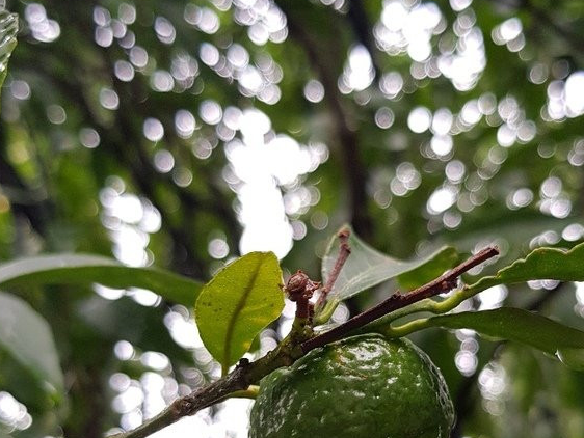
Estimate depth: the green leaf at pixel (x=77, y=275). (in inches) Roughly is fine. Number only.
14

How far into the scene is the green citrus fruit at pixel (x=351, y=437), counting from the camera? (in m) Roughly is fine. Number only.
0.29

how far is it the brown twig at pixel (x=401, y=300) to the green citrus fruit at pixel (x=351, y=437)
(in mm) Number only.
34

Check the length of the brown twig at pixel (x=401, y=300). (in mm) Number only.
47

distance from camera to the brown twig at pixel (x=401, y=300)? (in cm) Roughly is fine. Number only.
27

